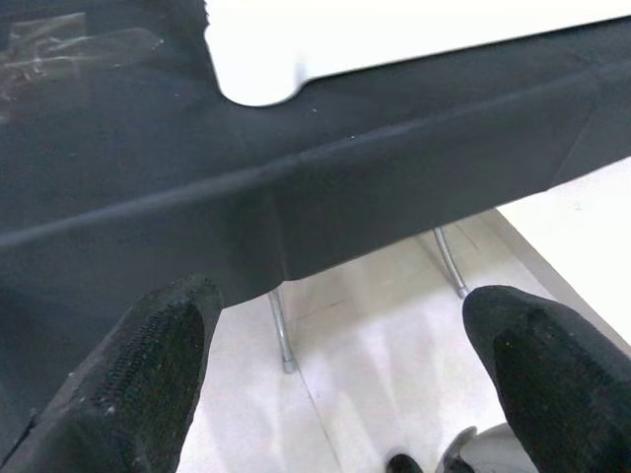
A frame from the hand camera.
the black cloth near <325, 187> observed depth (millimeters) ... 260
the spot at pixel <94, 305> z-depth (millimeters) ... 253
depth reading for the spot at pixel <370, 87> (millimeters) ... 281
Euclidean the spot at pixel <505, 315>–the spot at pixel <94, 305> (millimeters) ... 247
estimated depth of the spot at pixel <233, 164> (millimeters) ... 242
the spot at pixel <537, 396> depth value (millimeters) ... 74
